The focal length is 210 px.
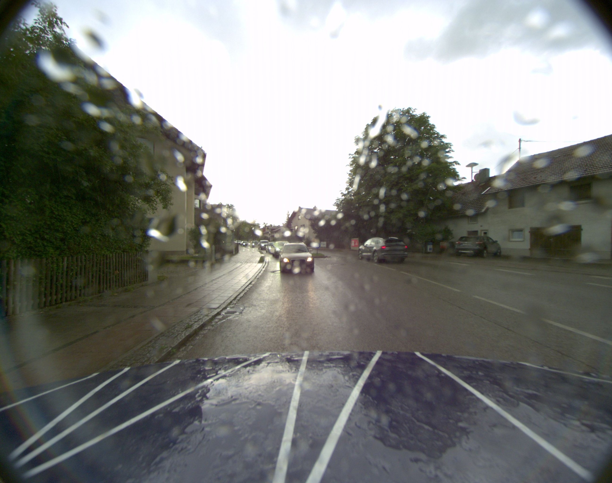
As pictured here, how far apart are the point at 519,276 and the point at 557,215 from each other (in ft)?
37.6

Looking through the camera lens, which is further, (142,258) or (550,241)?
(550,241)

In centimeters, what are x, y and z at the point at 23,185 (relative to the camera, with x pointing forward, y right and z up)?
(387, -511, 105)

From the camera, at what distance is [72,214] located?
4832 mm

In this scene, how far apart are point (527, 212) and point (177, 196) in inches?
1047

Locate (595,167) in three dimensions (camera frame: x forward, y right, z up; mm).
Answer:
(13592, 18204, 4849)

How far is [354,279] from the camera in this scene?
29.2 feet

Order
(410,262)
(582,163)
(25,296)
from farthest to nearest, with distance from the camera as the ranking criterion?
(582,163)
(410,262)
(25,296)

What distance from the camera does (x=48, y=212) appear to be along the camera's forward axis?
169 inches

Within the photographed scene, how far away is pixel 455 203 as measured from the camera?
2270cm

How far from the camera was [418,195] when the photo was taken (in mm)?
18567

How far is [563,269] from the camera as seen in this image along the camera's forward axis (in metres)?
9.93

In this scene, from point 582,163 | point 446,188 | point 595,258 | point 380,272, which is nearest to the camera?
point 380,272

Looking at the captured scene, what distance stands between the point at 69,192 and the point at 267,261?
13154 mm

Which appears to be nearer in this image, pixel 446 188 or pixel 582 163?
pixel 582 163

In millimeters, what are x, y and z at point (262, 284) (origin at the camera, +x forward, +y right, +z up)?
(8249, -1700, -1568)

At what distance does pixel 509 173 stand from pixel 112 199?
90.2 feet

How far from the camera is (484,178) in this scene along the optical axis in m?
22.6

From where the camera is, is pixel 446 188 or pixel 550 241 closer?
pixel 550 241

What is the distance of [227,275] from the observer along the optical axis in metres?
10.1

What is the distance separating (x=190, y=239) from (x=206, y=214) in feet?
99.4

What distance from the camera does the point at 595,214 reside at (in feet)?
43.8

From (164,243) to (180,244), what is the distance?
3.26ft
